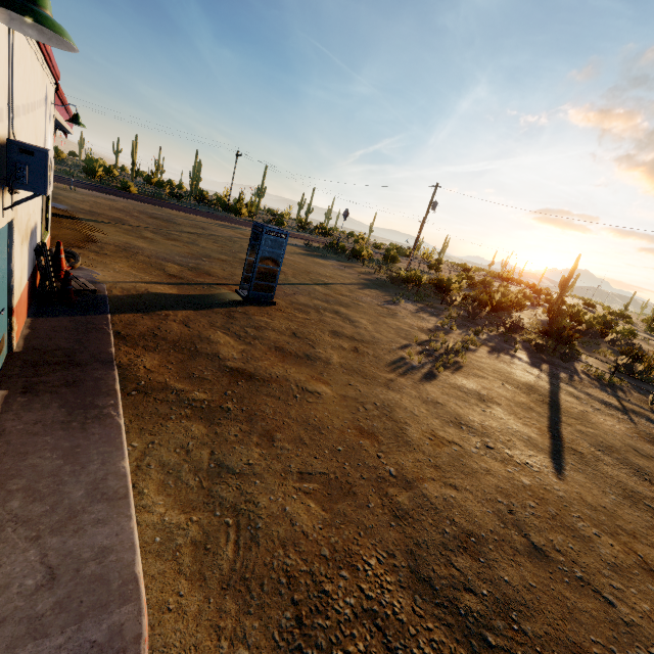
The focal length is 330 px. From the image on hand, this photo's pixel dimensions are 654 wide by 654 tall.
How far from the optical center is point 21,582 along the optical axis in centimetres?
265

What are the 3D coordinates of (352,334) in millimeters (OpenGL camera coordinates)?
(884, -271, -11547)

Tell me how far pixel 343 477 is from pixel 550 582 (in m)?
2.83

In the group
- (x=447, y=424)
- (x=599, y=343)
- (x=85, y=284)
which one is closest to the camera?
(x=447, y=424)

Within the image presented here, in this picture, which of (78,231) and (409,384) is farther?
(78,231)

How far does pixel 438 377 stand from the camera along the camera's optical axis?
10.0 m

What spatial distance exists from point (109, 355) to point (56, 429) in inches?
85.1

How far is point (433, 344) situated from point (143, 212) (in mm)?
23668

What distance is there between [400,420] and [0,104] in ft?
24.6

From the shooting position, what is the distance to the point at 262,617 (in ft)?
9.56

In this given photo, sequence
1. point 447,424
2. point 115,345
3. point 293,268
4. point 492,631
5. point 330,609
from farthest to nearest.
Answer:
point 293,268 > point 447,424 > point 115,345 > point 492,631 > point 330,609

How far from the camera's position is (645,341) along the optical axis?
41.4m

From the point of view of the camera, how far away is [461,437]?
695cm

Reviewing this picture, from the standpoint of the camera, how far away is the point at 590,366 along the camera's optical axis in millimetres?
16797

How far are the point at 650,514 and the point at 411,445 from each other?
16.0ft

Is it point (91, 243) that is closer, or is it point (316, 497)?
point (316, 497)

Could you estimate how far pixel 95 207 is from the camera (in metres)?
21.3

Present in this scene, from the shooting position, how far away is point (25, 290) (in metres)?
6.05

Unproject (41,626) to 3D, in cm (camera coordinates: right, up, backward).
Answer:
(-213, -224, -244)

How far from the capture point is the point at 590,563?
4.57 metres

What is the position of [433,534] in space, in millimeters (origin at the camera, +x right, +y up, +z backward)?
(1388, -2703, -4250)

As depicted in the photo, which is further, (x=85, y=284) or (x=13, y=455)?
(x=85, y=284)

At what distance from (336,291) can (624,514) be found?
13907 millimetres
